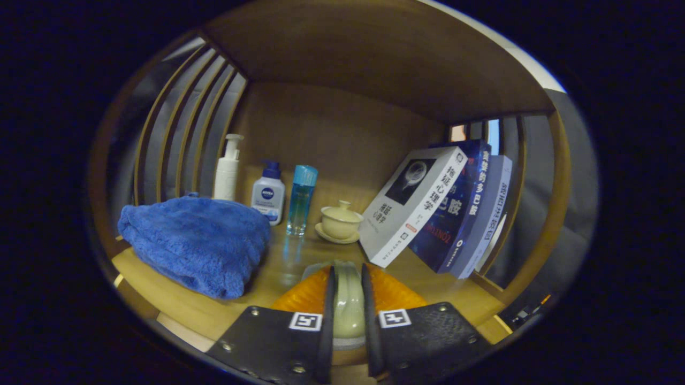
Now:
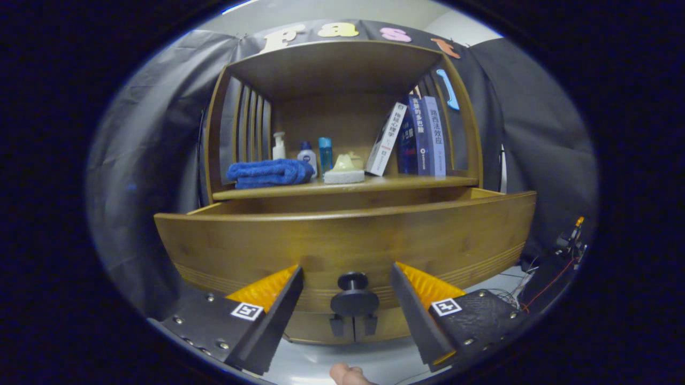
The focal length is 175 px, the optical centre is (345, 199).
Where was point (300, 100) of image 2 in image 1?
[293, 87]
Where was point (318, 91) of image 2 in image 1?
[327, 79]
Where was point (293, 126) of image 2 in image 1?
[266, 125]
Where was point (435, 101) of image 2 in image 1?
[512, 168]
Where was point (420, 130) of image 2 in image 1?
[473, 211]
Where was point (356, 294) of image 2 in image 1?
moved
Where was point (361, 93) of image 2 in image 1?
[389, 103]
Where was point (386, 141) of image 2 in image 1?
[417, 217]
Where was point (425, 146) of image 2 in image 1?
[465, 237]
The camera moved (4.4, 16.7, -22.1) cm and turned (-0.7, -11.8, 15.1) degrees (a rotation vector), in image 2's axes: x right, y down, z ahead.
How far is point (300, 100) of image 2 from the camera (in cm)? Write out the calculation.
In image 1: (293, 87)
Lens distortion: too large to triangulate
Estimated depth ≈ 55.7 cm
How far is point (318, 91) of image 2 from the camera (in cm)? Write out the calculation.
In image 1: (327, 79)
Lens distortion: too large to triangulate
Estimated depth ≈ 51.5 cm
